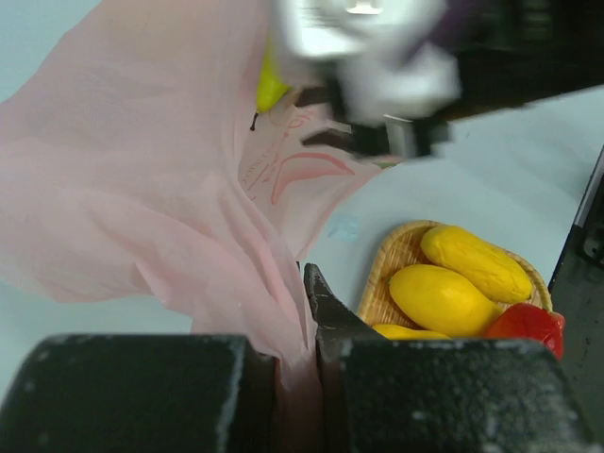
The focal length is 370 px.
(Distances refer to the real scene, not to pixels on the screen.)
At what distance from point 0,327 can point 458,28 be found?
42.3 centimetres

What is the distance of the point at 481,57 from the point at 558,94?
0.04 metres

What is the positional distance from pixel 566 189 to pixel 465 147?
0.14 m

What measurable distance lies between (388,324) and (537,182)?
0.889ft

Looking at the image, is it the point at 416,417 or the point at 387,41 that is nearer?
the point at 416,417

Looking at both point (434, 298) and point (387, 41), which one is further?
point (434, 298)

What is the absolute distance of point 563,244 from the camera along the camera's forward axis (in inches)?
17.05

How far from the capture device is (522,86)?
15.9 centimetres

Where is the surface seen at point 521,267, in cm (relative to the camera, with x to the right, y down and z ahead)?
(23.3, 4.1, 39.5)

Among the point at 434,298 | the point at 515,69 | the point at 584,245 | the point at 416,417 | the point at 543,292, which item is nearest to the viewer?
the point at 416,417

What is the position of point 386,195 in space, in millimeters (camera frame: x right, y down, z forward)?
(91, -38, 415)

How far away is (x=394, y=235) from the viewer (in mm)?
383

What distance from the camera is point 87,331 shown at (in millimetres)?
341

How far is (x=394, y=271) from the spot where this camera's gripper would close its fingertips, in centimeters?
24.9

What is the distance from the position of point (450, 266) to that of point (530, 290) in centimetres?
8.5

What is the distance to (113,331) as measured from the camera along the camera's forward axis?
345mm

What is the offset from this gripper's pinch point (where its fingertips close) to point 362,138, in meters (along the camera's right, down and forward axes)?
(0.027, -0.058, 0.014)

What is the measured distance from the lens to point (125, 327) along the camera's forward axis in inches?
13.65

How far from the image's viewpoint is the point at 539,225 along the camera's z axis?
434 mm

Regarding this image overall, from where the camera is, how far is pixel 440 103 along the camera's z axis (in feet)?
0.54

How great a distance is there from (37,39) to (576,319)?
0.68 m

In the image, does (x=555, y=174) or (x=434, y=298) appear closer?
(x=434, y=298)

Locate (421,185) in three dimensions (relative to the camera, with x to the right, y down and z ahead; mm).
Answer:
(134, -51, 425)

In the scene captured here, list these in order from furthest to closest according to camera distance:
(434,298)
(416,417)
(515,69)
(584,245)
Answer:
(584,245)
(434,298)
(515,69)
(416,417)

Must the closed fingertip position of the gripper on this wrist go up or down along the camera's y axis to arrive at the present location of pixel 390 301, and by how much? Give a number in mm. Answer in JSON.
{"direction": "down", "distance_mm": 55}

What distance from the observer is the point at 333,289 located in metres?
0.38

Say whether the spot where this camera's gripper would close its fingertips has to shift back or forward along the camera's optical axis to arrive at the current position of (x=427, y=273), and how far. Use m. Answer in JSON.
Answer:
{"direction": "forward", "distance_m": 0.192}
